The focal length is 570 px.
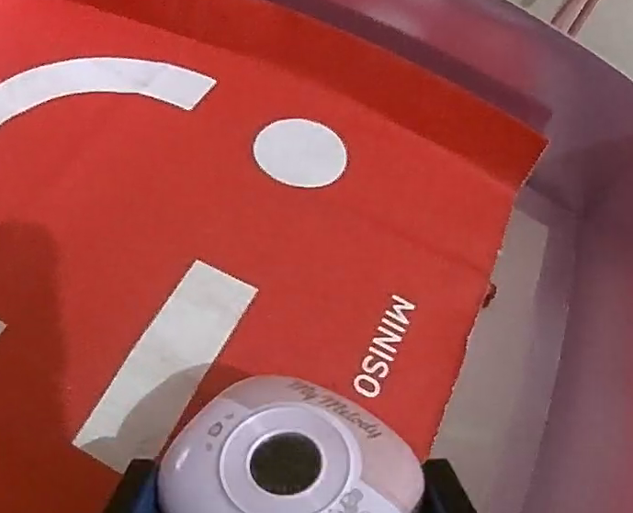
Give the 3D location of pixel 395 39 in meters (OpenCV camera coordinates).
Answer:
(0.029, -0.080, 0.195)

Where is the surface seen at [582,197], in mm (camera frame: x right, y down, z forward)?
(106, -26, 208)

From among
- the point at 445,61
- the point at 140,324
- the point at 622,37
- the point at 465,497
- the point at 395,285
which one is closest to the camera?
the point at 465,497

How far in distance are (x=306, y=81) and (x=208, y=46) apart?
0.139 feet

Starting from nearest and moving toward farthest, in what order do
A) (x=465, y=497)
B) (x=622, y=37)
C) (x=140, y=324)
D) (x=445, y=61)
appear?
(x=465, y=497) → (x=140, y=324) → (x=445, y=61) → (x=622, y=37)

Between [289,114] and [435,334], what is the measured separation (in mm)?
95

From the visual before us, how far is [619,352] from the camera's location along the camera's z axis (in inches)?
5.69

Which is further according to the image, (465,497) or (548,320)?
(548,320)

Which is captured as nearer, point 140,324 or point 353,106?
point 140,324

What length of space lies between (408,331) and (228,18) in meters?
0.14

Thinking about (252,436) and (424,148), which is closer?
(252,436)

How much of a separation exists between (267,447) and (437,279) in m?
0.09

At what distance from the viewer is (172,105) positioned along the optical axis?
19.4 cm

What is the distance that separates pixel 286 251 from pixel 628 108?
13.1 centimetres

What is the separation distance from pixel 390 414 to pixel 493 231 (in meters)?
0.08

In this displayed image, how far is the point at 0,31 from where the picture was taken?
0.20 metres

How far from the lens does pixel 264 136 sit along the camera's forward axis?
194 mm

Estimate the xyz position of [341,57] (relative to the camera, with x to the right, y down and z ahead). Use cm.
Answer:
(1.0, -7.4, 19.9)

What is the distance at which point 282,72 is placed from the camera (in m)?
0.21

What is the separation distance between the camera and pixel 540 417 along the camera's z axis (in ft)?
0.54

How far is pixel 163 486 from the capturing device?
0.333ft

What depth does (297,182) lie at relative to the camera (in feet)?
0.61

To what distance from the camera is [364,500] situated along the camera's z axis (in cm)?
9.5
